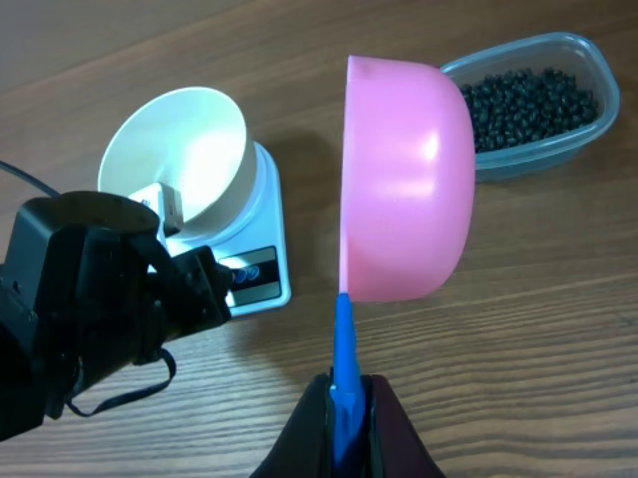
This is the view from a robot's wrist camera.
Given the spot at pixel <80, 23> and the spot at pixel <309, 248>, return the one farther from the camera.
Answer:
The spot at pixel <80, 23>
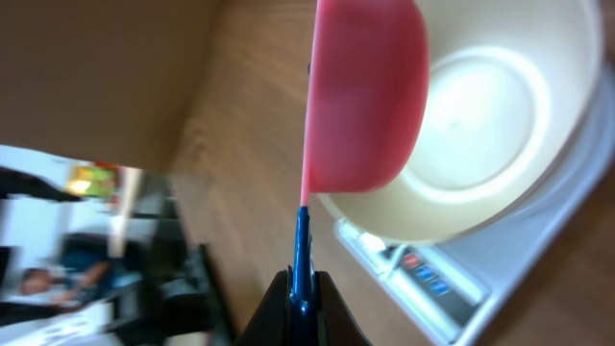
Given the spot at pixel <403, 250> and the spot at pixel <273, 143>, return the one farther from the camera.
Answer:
The spot at pixel <273, 143>
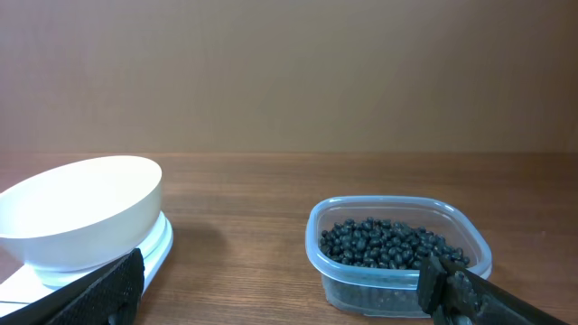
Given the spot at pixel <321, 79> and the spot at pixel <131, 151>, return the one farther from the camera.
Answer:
The spot at pixel <131, 151>
